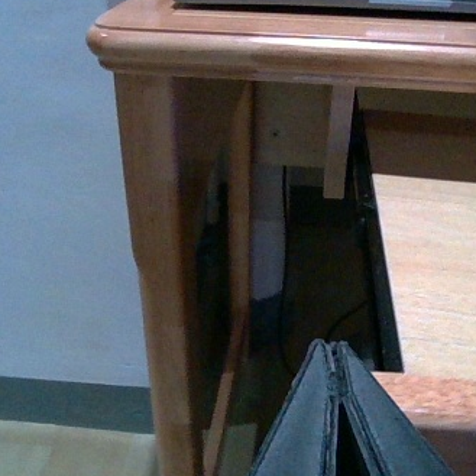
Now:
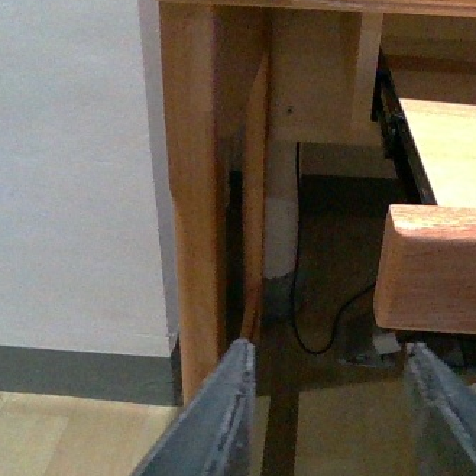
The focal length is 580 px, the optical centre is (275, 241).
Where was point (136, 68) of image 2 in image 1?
[111, 102]
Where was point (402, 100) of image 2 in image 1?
[376, 178]
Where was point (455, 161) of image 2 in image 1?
[426, 270]
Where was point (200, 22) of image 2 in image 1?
[158, 92]
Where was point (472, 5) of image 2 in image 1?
[451, 80]
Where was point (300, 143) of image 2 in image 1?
[286, 167]
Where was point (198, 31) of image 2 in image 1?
[157, 100]
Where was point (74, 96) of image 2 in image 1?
[47, 129]
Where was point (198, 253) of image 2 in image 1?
[167, 320]
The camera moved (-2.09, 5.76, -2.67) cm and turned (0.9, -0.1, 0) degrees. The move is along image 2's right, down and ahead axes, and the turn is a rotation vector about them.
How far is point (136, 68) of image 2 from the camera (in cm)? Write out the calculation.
Same point in image 1: (111, 102)
Lens distortion: small
Corrected for the turn = (111, 102) rotated by (-0.9, 0.1, 0) degrees = (113, 112)
Shift in y = 112 - 68 = 44 px
Pixels from centre = 112 - 241 = -129 px
Depth = (focal length * move down - pixels from centre * move ahead) / shift = (580 * 5.76 - (-129) * (-2.67)) / 44 = (3340.8 - 344.43) / 44 = 2996.37 / 44 = 68.1 cm
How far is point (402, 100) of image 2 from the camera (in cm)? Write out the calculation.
Same point in image 1: (376, 178)
Lens distortion: small
Corrected for the turn = (376, 178) rotated by (-0.9, 0.1, 0) degrees = (377, 187)
Shift in y = 187 - 100 = 87 px
Pixels from centre = 187 - 241 = -54 px
Depth = (focal length * move down - pixels from centre * move ahead) / shift = (580 * 5.76 - (-54) * (-2.67)) / 87 = (3340.8 - 144.18) / 87 = 3196.62 / 87 = 36.7 cm
